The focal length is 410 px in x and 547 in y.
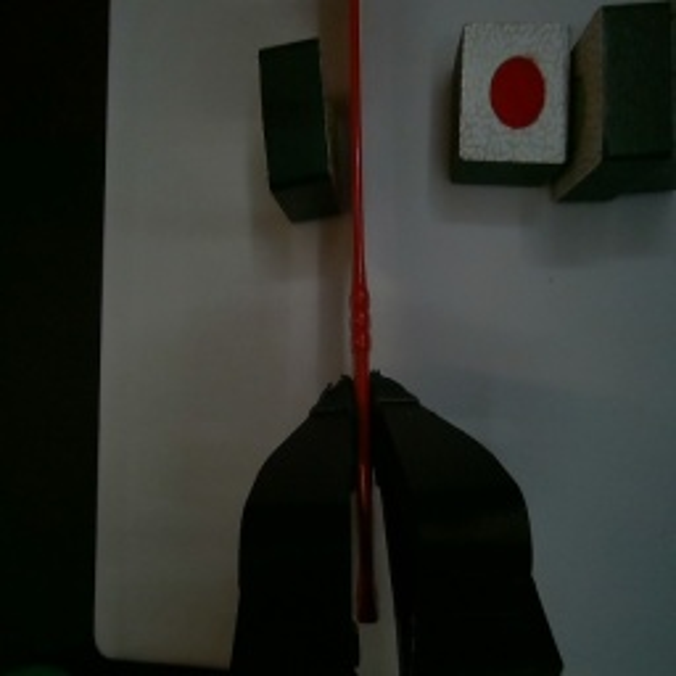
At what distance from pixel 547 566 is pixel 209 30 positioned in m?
0.210

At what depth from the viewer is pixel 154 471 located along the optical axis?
172mm

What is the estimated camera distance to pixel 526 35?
0.431 feet

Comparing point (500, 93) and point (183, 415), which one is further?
point (183, 415)

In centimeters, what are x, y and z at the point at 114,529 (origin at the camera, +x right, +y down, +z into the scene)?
(-9.5, 6.0, 17.3)

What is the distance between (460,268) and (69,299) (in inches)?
6.55

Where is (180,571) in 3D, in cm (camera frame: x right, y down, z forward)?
(-6.6, 7.2, 16.9)

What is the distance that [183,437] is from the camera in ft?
0.563

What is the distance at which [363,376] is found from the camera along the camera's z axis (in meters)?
0.121

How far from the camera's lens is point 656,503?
149 mm

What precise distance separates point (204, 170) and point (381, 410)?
0.383 ft

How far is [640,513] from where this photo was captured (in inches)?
5.88

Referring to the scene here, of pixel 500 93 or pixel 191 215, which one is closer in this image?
pixel 500 93

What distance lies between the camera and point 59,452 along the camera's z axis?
6.97 inches

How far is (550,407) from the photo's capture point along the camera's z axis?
15.4 cm

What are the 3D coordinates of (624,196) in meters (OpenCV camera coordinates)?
(0.105, -0.040, 0.152)

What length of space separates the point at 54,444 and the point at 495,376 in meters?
0.186

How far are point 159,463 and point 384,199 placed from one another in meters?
0.123

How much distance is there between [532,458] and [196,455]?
0.132 m

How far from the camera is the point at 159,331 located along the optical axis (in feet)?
0.575
